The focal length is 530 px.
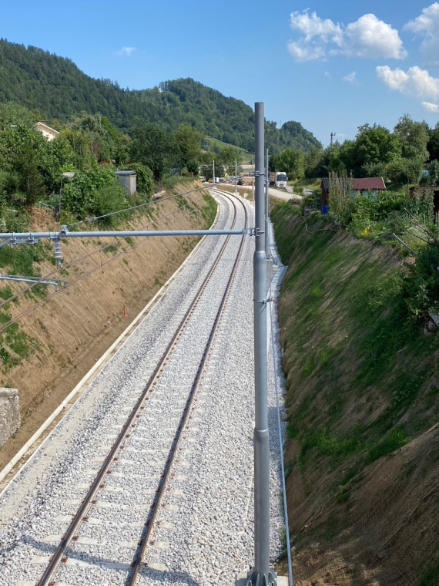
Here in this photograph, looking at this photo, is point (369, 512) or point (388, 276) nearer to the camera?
point (369, 512)

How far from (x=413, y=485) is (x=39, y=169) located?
30149mm

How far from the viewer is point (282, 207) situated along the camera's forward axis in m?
59.0

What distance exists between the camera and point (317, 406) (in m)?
14.5

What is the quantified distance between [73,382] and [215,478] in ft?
26.5

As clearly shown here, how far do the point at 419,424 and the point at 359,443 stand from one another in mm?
1603

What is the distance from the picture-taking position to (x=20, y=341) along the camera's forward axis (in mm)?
19059

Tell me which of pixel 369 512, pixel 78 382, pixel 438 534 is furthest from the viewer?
pixel 78 382

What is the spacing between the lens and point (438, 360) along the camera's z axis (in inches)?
443

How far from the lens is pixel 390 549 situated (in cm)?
827

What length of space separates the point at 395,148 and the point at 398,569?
59937mm

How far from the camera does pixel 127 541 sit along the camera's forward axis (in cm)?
1083

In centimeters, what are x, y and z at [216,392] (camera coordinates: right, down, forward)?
(-12, 324, 1740)

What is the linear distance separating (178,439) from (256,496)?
5.91 m

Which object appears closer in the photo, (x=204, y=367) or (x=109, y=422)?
(x=109, y=422)

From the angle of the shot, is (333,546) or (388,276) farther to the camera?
(388,276)

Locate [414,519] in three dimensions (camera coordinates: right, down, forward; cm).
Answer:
(301, 348, 829)

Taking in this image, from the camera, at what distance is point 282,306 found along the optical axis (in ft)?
90.3

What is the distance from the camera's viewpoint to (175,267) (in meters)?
38.2

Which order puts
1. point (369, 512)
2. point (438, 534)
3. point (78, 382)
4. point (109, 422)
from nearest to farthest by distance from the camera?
point (438, 534), point (369, 512), point (109, 422), point (78, 382)

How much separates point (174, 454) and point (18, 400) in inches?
207

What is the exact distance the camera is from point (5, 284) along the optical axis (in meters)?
20.7

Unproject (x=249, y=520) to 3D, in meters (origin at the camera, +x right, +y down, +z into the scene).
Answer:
(0.65, 4.86, 11.45)
